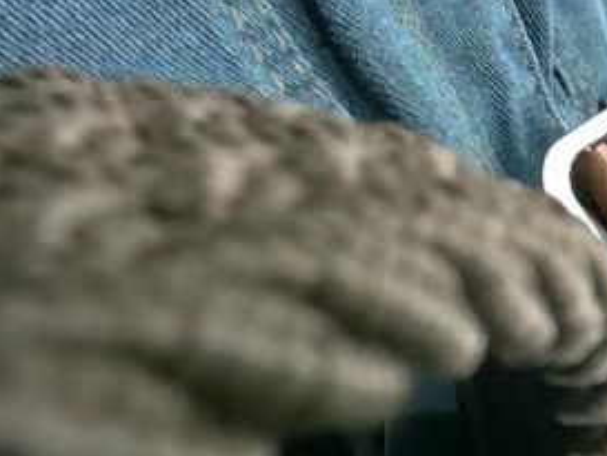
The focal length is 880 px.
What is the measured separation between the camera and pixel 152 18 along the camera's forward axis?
11.1 cm

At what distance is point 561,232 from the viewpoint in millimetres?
55

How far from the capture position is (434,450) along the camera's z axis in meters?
0.069

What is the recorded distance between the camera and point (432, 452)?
69 mm

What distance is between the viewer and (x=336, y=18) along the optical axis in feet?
0.430

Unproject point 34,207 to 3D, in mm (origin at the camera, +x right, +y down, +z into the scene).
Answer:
(-14, -1, 50)

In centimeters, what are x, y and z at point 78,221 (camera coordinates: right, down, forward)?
(-1.2, 0.0, 4.9)

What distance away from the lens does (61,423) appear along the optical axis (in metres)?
0.046

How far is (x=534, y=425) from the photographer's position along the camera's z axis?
0.058m

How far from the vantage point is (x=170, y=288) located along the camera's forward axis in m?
0.048

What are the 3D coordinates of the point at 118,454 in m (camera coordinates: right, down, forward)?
(-0.010, 0.012, 0.048)

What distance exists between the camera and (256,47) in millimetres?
122
